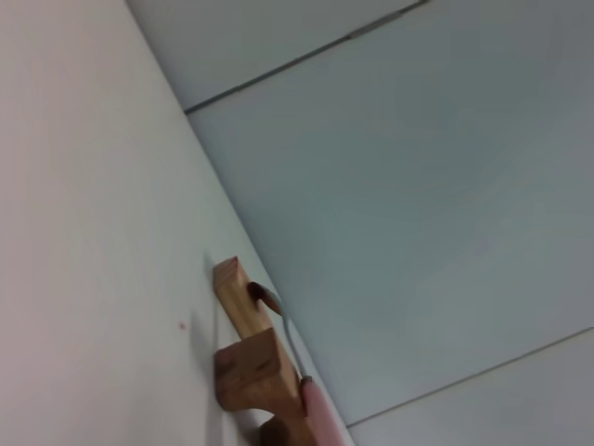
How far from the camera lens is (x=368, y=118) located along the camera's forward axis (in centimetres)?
51.9

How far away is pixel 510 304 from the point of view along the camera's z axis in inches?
23.86

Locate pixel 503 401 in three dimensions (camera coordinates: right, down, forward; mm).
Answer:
(244, 203, 656)

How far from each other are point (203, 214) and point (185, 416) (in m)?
0.203

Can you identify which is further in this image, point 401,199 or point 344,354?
point 344,354

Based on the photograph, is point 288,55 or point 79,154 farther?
point 288,55

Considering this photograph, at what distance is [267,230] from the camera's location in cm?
55.2

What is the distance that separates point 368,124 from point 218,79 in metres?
0.142

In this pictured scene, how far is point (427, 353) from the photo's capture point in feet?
2.038

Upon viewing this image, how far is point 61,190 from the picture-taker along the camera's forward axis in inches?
6.95

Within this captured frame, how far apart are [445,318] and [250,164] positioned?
10.55 inches

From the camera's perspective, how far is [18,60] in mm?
188

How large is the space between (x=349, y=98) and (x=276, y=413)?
343 mm

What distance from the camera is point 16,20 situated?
20.2 centimetres

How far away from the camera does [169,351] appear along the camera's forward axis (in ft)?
0.666

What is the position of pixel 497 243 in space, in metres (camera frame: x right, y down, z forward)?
(0.211, 0.019, 0.579)

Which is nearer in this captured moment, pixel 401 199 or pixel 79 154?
pixel 79 154

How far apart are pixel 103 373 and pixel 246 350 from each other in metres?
0.100

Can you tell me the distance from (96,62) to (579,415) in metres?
0.662

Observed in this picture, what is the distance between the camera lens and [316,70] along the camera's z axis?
1.638 feet

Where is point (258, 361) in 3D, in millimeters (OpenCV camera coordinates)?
(-13, 57, 235)

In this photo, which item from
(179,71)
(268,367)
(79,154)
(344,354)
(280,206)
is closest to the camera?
(79,154)

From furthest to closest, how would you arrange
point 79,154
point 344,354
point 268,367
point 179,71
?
1. point 344,354
2. point 179,71
3. point 268,367
4. point 79,154
